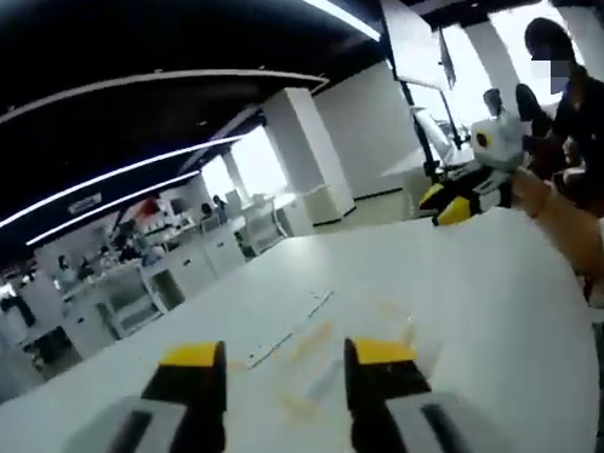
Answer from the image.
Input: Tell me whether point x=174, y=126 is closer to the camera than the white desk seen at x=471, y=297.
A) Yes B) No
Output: B) No
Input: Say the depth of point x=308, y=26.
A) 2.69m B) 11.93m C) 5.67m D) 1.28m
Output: A) 2.69m
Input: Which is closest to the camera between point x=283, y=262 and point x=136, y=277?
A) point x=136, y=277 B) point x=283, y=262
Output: B) point x=283, y=262
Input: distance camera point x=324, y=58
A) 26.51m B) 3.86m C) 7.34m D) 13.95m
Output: B) 3.86m
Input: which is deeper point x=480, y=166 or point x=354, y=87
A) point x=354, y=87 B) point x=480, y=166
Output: A) point x=354, y=87
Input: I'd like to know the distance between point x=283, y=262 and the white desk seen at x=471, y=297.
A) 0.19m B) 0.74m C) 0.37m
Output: B) 0.74m
